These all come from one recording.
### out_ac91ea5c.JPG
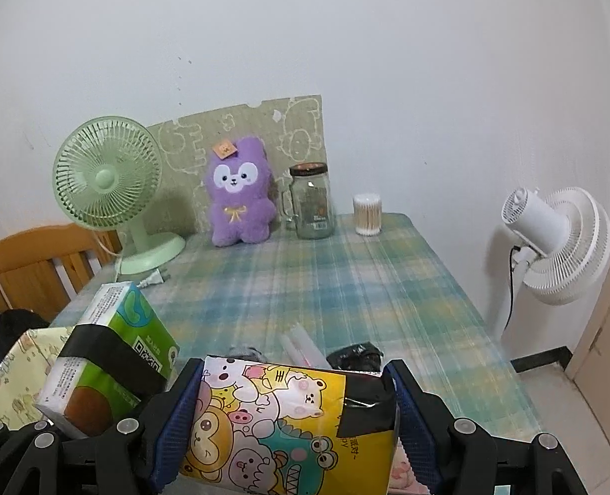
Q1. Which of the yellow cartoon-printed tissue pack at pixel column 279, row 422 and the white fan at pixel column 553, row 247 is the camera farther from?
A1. The white fan

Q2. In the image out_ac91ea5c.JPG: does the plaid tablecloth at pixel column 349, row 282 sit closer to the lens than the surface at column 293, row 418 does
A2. No

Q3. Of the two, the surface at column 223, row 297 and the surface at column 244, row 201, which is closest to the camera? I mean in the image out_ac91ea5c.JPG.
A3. The surface at column 223, row 297

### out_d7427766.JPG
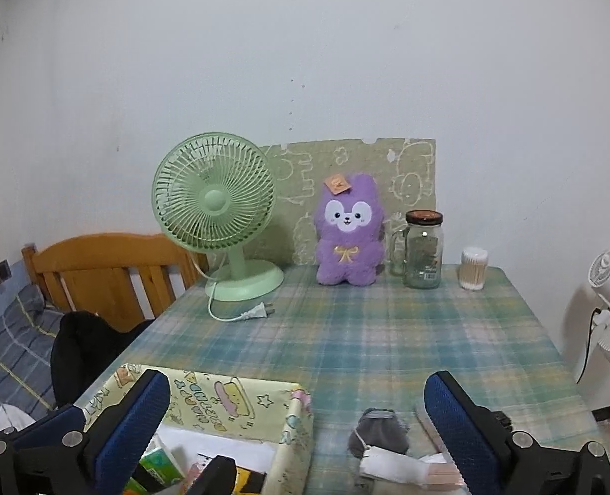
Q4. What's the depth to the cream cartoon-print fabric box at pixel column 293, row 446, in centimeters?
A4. About 18.4 centimetres

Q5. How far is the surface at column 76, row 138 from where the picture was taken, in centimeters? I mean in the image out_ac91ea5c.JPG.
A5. About 40.6 centimetres

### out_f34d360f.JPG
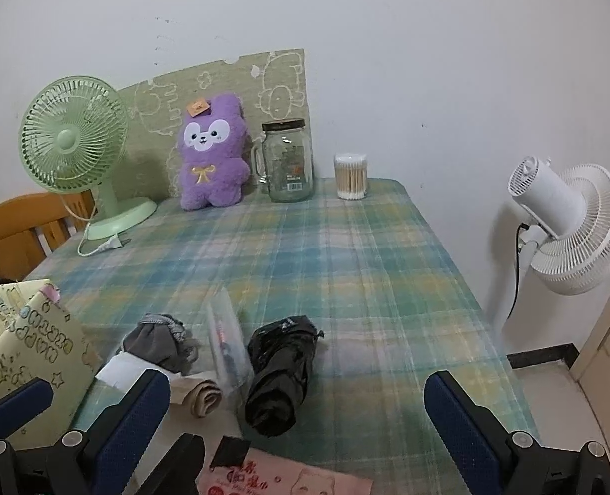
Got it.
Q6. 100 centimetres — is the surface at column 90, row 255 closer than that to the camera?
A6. Yes

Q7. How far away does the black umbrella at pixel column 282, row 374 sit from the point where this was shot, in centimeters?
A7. About 15.2 centimetres

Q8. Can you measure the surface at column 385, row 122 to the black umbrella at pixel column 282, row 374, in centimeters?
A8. About 55.6 centimetres

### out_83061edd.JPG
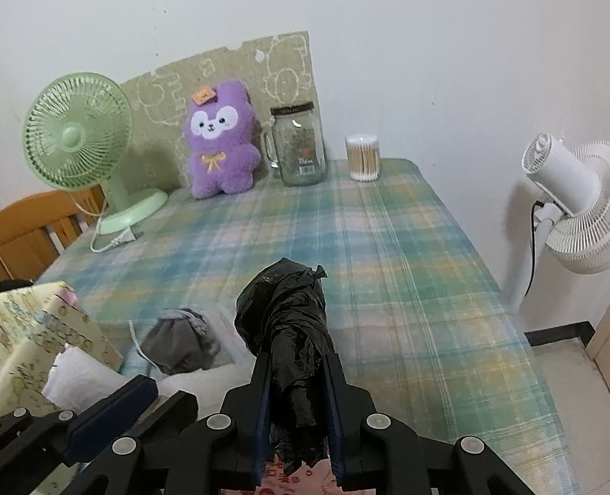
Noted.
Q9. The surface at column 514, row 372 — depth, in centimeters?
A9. About 17.3 centimetres

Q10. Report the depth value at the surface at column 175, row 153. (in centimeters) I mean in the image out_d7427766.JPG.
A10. About 45.7 centimetres

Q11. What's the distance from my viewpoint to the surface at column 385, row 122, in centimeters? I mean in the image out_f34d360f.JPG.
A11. About 57.0 centimetres

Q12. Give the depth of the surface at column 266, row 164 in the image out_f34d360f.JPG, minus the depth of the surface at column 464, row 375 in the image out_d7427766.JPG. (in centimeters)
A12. 18.7 centimetres

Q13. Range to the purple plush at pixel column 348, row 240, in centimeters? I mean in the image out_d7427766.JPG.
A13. About 58.2 centimetres

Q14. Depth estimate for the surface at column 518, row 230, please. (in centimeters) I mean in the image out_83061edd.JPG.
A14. About 65.8 centimetres

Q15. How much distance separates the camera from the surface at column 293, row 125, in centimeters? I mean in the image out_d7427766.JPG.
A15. About 62.6 centimetres

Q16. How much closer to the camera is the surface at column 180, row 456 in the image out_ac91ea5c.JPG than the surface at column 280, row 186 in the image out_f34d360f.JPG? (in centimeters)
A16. 44.9 centimetres

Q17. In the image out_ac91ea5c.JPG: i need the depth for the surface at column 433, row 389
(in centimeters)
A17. About 25.8 centimetres

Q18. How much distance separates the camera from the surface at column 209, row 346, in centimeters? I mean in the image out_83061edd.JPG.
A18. About 23.0 centimetres

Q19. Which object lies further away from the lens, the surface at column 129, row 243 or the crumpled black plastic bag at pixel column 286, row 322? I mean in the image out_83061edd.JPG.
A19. The surface at column 129, row 243

